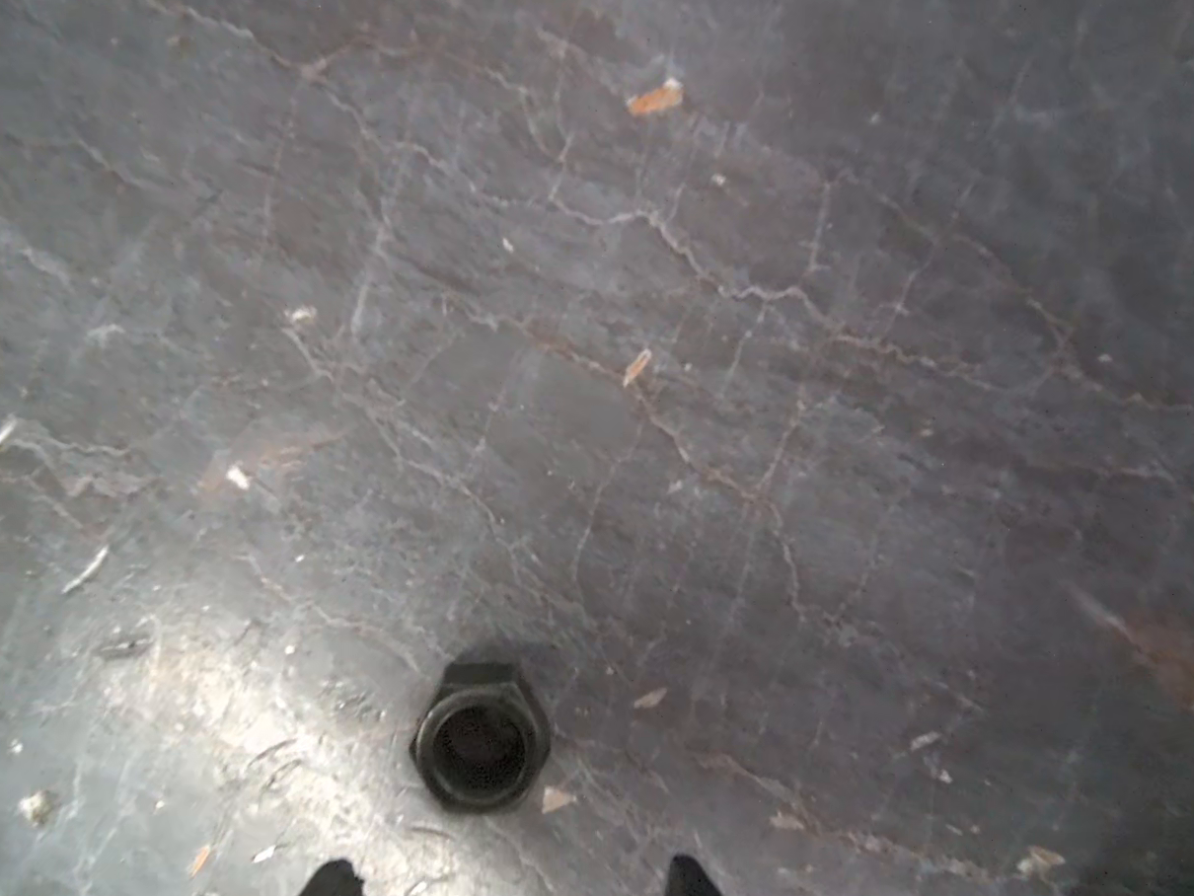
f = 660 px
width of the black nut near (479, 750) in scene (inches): 0.8
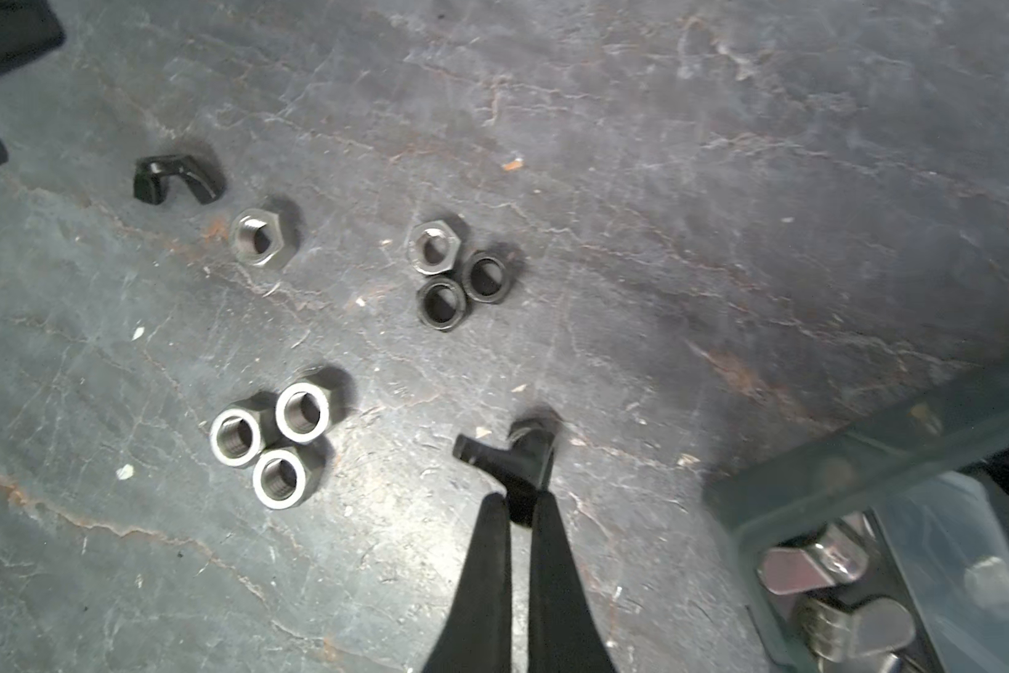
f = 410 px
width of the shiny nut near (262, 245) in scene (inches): 1.0
